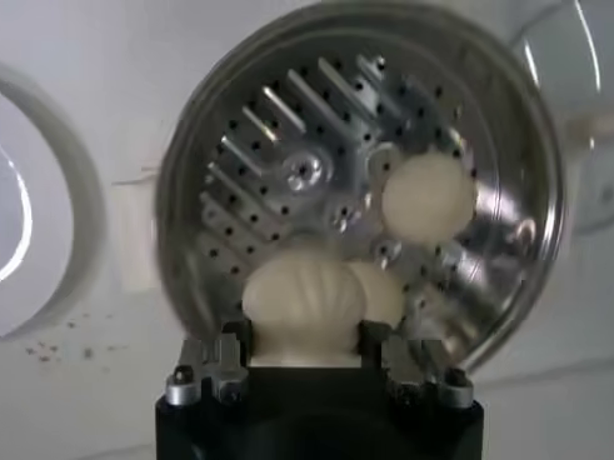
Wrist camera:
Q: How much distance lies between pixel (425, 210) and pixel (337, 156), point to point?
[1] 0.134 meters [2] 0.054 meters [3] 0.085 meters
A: [3] 0.085 meters
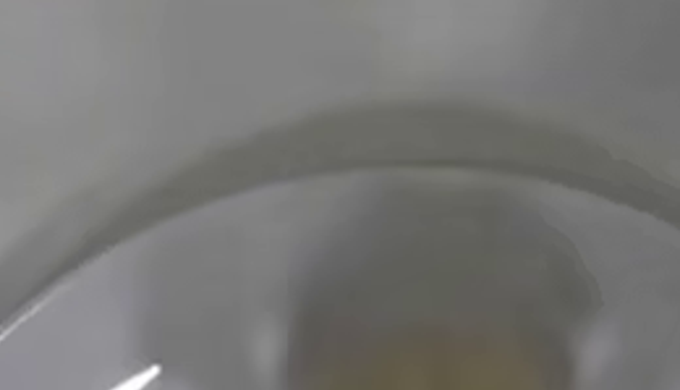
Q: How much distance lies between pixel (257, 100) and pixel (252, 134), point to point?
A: 0.010 meters.
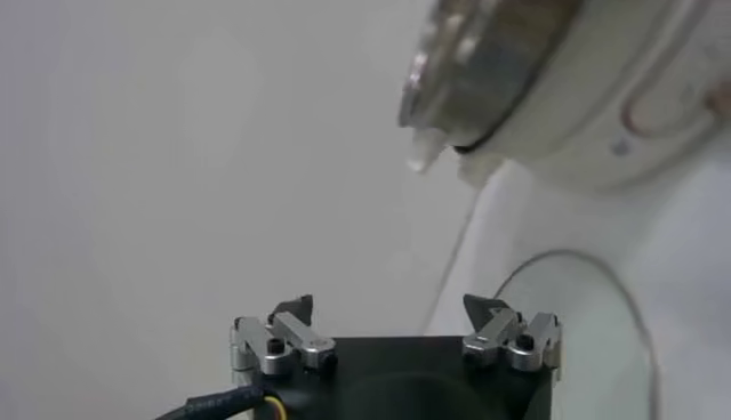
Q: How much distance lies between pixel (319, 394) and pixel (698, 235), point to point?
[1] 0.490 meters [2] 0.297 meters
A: [2] 0.297 meters
